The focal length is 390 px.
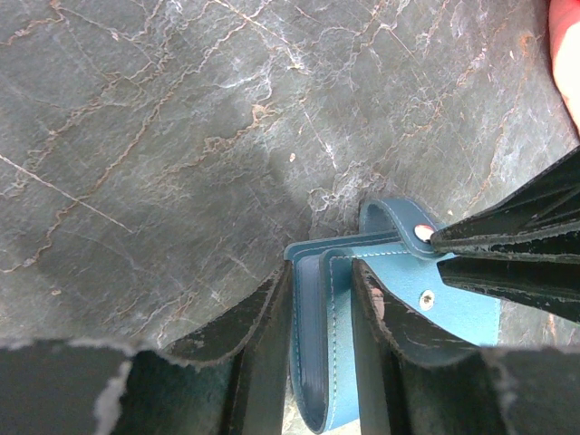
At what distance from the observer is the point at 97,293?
0.422 feet

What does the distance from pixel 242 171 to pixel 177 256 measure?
1.56 inches

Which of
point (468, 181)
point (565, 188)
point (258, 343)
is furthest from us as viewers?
point (468, 181)

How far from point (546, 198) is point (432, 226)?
4.5cm

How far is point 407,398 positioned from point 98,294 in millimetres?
109

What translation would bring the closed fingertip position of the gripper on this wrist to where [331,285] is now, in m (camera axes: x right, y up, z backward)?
(0.004, -0.006, 0.002)

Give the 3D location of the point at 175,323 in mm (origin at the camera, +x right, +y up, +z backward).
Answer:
(-40, -37, -141)

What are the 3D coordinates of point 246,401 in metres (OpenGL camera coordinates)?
(-0.007, -0.029, -0.062)

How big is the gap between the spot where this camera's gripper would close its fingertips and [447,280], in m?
0.052

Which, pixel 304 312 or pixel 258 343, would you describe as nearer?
pixel 258 343

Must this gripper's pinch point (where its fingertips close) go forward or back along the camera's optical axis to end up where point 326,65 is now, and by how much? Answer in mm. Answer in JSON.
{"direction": "forward", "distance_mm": 23}

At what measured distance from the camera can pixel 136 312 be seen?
13.5 cm

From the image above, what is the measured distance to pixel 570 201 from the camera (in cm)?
11.6

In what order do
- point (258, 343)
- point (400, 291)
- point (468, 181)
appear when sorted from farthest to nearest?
point (468, 181) > point (400, 291) > point (258, 343)

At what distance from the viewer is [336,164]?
6.93 inches

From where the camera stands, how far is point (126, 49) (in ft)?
0.428

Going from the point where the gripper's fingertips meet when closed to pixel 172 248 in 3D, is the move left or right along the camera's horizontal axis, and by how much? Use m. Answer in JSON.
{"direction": "left", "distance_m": 0.052}

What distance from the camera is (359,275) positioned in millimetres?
123

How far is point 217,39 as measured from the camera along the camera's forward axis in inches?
5.74

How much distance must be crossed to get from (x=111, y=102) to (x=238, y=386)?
106 millimetres

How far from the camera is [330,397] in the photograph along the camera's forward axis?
146 mm

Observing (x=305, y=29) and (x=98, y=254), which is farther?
(x=305, y=29)

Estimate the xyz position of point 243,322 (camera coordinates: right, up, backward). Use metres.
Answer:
(-0.010, -0.024, -0.089)

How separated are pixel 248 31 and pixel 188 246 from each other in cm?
8.5

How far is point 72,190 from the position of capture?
4.90 inches

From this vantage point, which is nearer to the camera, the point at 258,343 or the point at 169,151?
the point at 258,343

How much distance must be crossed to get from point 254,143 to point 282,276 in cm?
5.8
